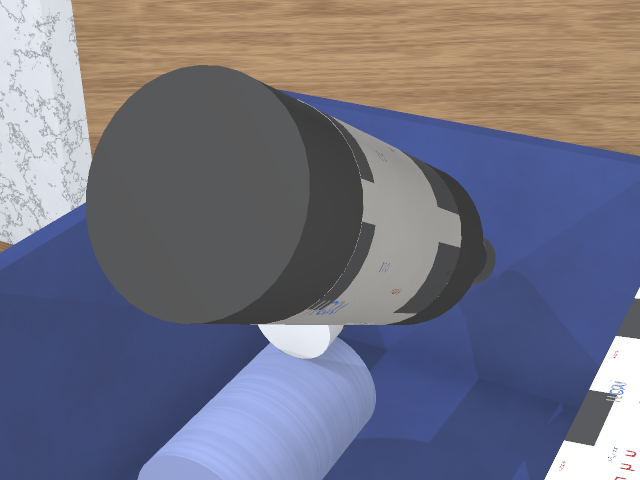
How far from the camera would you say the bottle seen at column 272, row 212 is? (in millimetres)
Its depth is about 272 mm.
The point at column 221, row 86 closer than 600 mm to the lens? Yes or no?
yes
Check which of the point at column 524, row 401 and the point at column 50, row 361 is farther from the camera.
The point at column 524, row 401 is farther.
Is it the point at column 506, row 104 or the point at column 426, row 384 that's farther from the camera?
The point at column 506, row 104 sits farther back.
